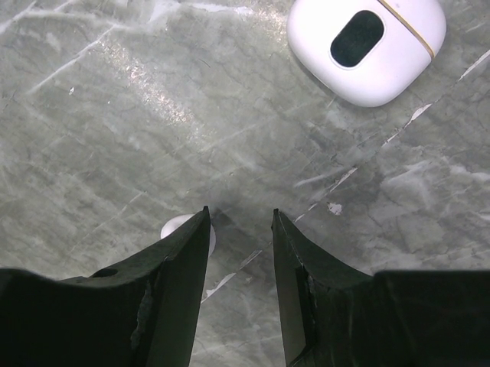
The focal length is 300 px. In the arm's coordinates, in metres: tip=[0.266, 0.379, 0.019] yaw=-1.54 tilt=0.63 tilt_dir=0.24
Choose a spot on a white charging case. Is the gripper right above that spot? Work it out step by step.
White charging case: pixel (366, 49)
Where the gripper would land: (241, 215)
Gap right in the picture ≈ 0.049 m
Gap up in the picture ≈ 0.075 m
Picture right, in the arm's axes = (cos(yaw), sin(yaw)) = (cos(-1.54), sin(-1.54)) = (0.031, -1.000)
Picture up, in the arm's axes = (-sin(yaw), cos(yaw)) = (1.000, 0.031)
Move = gap right · picture right + gap up · picture up = 0.049 · (0.031, -1.000) + 0.075 · (1.000, 0.031) = (0.077, -0.047) m
Goal = tip + move = (0.266, 0.379) + (0.077, -0.047) = (0.343, 0.332) m
Distance to move = √(0.077² + (-0.047)²) = 0.090 m
Lined up (within 0.02 m)? 0.090 ≥ 0.02, so no
